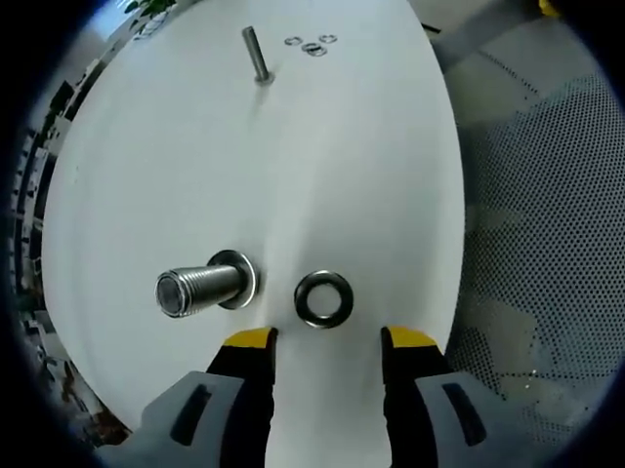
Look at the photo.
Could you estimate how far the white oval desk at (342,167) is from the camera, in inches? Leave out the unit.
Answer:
5.3
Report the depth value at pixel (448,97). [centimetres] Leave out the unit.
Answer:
14.1
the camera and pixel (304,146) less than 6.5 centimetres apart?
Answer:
No.
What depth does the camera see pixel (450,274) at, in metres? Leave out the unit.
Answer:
0.128
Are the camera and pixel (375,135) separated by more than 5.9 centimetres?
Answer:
Yes.
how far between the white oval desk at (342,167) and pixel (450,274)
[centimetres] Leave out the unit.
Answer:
10.9
